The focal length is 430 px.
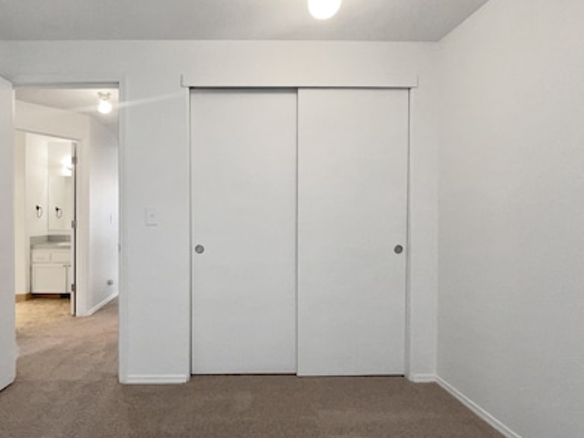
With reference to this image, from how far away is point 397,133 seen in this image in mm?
3006

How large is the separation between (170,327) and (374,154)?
1789mm

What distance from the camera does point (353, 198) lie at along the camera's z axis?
9.69 ft

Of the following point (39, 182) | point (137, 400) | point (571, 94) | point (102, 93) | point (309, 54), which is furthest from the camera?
point (39, 182)

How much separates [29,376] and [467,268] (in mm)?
2929

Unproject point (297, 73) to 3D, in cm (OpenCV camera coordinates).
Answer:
(2, -93, 290)

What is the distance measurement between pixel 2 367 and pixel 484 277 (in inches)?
114

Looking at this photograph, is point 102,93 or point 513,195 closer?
point 513,195

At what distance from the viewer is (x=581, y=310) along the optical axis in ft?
5.77

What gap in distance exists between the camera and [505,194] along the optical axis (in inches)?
88.9

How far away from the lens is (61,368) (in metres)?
2.85

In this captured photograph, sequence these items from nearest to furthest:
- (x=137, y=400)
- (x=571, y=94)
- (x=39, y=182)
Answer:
(x=571, y=94)
(x=137, y=400)
(x=39, y=182)

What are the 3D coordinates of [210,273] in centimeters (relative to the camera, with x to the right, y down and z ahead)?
(-57, 38, 285)

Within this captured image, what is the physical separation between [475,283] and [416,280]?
0.49 m

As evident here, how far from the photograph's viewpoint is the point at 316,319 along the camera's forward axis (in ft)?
9.49

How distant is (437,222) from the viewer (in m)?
2.96

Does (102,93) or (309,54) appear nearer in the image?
(309,54)

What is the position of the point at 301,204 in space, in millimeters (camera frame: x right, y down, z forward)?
(52, -83, 2907)

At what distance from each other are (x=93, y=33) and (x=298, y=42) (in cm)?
130

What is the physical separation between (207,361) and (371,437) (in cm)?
125

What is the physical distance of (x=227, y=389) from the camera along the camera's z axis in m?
2.58

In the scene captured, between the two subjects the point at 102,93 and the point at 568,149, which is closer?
the point at 568,149

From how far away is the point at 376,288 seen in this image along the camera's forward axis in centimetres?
294
